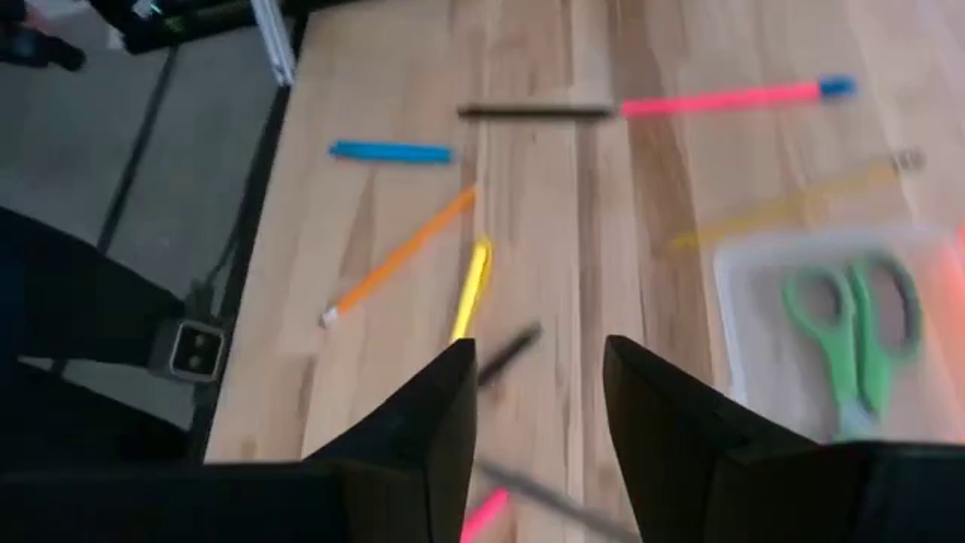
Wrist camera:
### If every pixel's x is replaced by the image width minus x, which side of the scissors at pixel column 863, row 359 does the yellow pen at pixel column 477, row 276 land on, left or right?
Right

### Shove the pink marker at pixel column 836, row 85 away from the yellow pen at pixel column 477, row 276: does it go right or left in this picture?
Right

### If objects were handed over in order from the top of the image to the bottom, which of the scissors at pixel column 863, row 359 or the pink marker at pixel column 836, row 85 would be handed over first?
The pink marker

